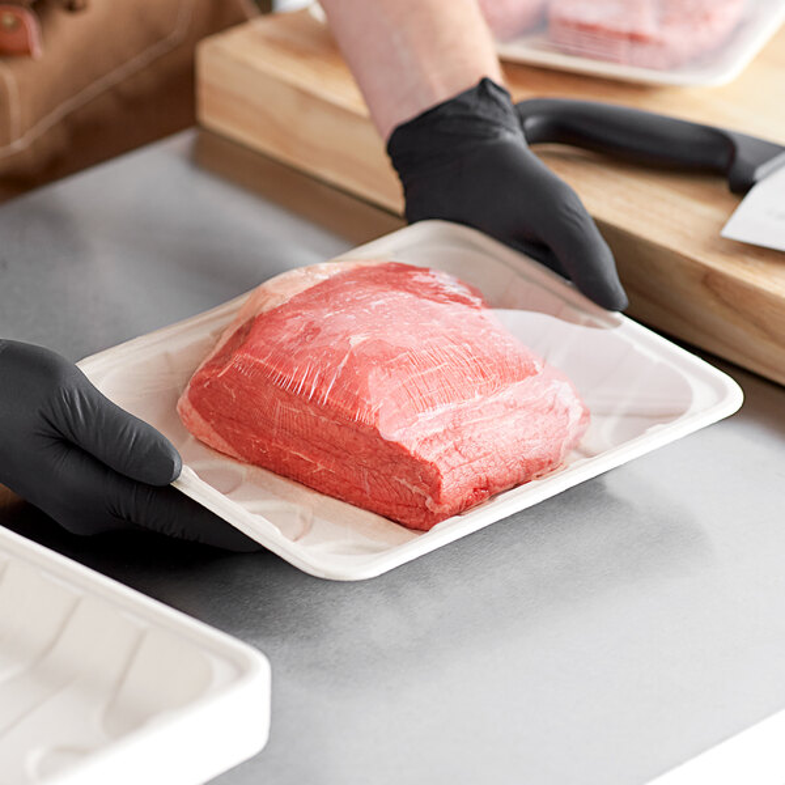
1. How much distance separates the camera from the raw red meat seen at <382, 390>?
0.816 m
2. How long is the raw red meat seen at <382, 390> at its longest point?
0.167 m
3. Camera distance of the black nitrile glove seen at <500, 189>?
0.987 m
